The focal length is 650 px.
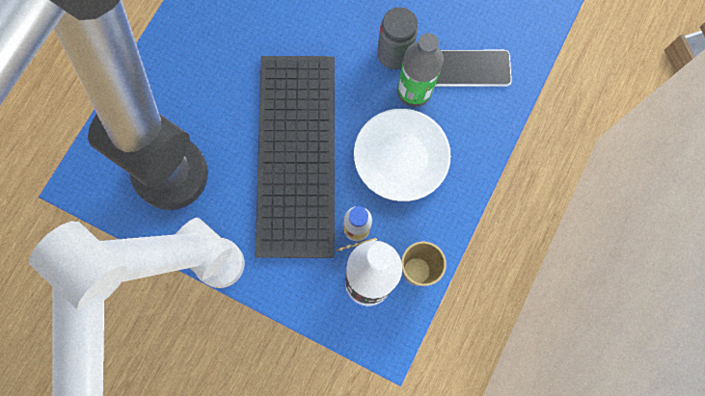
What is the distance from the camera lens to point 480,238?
76.82 inches

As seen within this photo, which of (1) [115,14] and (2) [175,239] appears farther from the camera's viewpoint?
(2) [175,239]

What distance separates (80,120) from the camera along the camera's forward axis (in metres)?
2.01

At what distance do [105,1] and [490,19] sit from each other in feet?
2.55

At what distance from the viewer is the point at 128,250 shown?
675 millimetres

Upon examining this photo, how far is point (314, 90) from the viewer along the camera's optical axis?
113.2cm

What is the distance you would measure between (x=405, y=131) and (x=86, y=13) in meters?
0.64

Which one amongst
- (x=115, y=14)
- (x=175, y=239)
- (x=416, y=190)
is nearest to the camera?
(x=115, y=14)

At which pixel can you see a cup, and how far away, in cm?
[423, 264], 107.4 cm

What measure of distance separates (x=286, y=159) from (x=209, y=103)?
0.17m

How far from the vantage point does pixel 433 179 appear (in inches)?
43.15

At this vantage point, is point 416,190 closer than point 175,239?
No

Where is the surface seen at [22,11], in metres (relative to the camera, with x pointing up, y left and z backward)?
(0.156, 0.276, -0.543)

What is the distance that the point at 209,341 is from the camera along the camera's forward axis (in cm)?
186.0

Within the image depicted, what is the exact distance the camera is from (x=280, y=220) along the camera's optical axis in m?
1.07

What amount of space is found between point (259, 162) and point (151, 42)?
0.30 m

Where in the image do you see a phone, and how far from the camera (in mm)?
(474,68), 1155 mm

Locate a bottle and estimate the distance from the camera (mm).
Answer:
[372,273], 826 mm

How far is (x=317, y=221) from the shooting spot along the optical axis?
42.40 inches

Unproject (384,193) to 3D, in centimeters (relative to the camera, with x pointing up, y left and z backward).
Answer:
(0.8, -5.3, -108.4)
